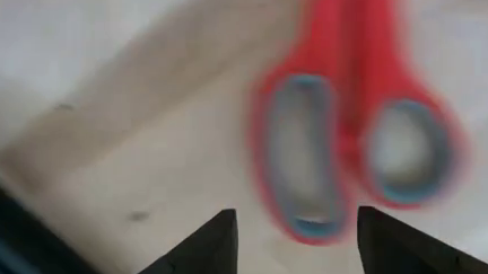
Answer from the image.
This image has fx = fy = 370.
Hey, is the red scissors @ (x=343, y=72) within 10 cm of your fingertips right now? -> yep
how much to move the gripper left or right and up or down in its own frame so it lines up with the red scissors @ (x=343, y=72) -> right by 1.8 cm, up by 3.9 cm
